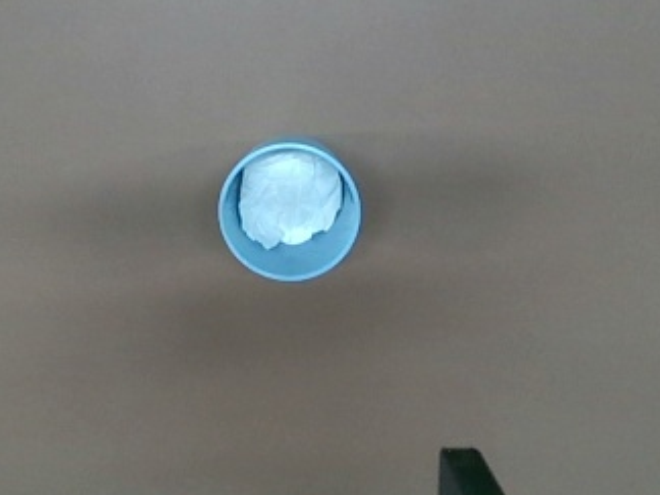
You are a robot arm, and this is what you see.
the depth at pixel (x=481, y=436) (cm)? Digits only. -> 59.7
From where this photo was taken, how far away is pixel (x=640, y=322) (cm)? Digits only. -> 57.8
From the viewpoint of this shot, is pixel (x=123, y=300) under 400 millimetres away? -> no
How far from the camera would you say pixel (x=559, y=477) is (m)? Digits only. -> 0.609
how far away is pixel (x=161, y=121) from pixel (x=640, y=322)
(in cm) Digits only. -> 36.0
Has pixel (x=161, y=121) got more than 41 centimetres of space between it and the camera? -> yes
